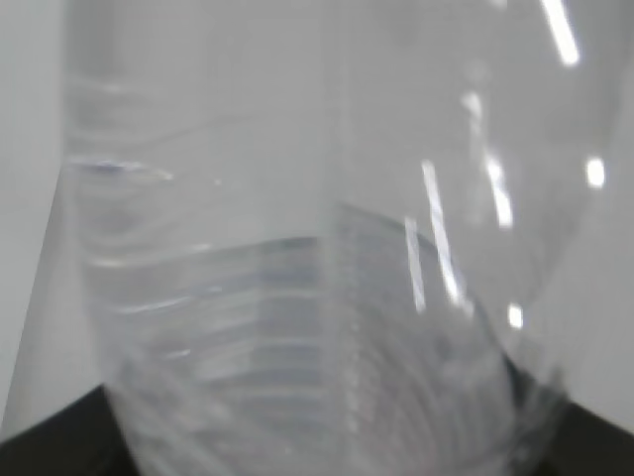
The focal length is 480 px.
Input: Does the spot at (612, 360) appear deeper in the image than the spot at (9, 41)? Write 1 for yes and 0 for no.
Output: 0
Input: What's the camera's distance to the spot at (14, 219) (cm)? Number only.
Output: 40.2
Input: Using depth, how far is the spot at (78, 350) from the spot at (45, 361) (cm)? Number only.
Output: 2.7
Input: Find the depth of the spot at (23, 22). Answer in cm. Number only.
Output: 41.7
